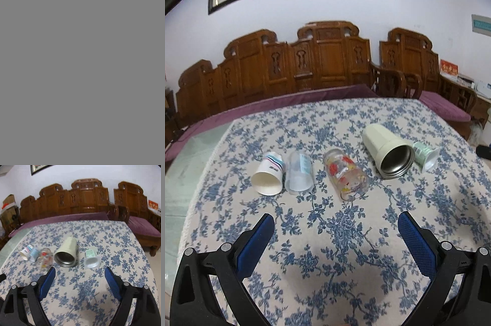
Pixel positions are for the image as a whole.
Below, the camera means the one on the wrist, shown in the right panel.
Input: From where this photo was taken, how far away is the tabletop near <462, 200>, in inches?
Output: 10.2 inches
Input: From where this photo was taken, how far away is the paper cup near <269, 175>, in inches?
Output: 11.5 inches
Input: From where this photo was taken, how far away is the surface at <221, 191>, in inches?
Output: 13.2 inches
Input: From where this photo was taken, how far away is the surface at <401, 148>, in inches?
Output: 13.1 inches
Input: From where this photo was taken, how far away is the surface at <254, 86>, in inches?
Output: 44.6 inches
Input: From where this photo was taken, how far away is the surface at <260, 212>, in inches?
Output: 11.4 inches
